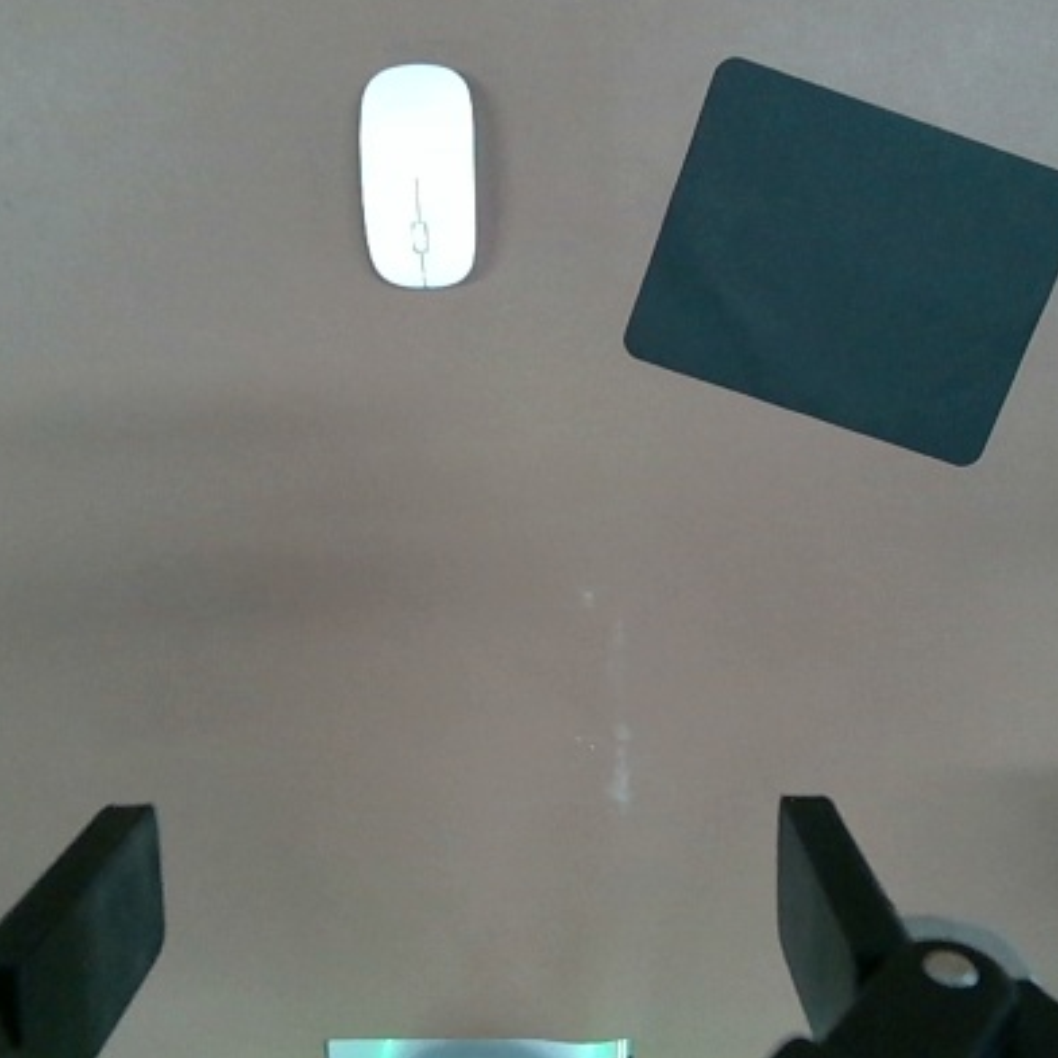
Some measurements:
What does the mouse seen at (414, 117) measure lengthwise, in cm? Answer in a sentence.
Tip to tip, the mouse seen at (414, 117) measures about 11.3 cm.
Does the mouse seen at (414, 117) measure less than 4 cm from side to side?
no
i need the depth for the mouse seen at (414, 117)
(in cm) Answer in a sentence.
The scene depth at the mouse seen at (414, 117) is 52.7 cm.
